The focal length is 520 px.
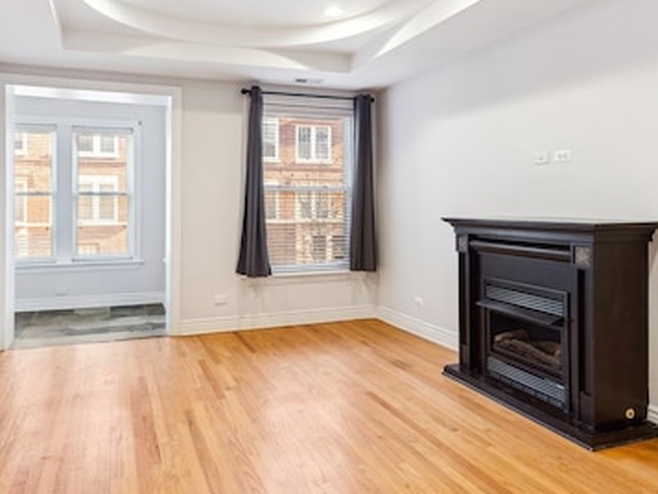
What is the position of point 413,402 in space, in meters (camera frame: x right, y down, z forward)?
(0.51, 0.96, 3.40)

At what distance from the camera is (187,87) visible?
15.7 feet

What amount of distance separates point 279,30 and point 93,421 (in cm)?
333

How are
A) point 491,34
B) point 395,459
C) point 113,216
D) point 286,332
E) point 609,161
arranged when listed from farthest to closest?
point 113,216 > point 286,332 > point 491,34 > point 609,161 > point 395,459

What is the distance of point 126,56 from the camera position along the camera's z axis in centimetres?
403

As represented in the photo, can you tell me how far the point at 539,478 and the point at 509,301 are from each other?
1.21 metres

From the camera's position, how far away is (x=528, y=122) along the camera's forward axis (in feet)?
12.3

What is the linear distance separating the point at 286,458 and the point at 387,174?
3.45m

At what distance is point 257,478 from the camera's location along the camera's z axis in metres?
2.44

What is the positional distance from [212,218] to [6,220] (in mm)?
1788

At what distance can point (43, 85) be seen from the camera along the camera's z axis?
14.1 ft

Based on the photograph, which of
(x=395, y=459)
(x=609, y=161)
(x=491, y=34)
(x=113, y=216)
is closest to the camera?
(x=395, y=459)

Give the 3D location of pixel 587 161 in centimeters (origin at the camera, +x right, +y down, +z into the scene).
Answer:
(158, -54, 332)

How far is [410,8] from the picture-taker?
147 inches

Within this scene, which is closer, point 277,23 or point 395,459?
point 395,459

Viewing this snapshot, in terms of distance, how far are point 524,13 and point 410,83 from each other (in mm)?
1726

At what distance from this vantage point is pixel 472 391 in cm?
362

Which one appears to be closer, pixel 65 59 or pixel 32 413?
pixel 32 413

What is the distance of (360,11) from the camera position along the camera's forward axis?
160 inches

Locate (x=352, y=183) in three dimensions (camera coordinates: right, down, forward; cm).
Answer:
(24, -69, 555)

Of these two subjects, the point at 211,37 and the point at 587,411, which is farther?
the point at 211,37

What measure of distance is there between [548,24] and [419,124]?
158 cm

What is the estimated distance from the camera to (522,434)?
118 inches
